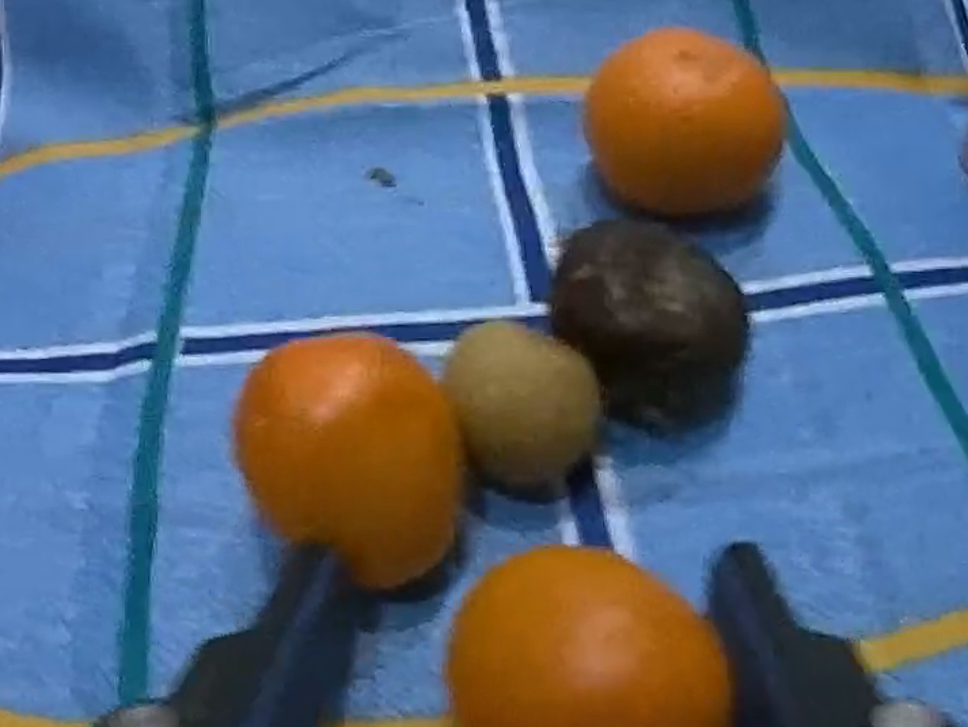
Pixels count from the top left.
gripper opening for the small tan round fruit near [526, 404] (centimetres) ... 2
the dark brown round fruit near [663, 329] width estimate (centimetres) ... 4
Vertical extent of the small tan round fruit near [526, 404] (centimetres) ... 2
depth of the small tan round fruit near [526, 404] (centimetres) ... 13
